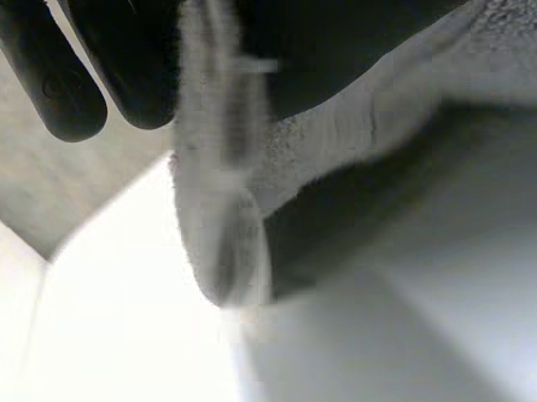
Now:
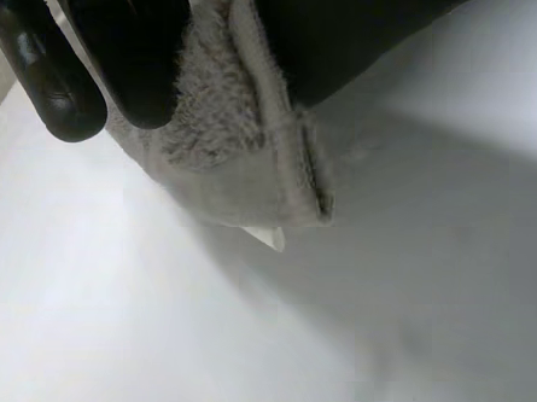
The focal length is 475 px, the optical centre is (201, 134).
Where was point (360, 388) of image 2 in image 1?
out of view
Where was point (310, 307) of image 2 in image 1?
out of view
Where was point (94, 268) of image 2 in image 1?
[231, 398]
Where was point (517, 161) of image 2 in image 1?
out of view
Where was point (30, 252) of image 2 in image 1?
[157, 345]
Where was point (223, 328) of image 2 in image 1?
out of view
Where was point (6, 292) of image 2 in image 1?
[122, 376]
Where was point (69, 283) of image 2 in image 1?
[198, 400]
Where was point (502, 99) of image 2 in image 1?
out of view
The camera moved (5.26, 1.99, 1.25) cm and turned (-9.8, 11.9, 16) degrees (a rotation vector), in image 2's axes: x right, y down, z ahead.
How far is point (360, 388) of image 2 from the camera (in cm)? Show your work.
Same point in image 1: out of view, so can't triangulate
Depth by eye ≈ 13.1 cm
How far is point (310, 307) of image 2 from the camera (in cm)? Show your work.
Same point in image 1: out of view, so can't triangulate
Depth by eye ≈ 15.3 cm
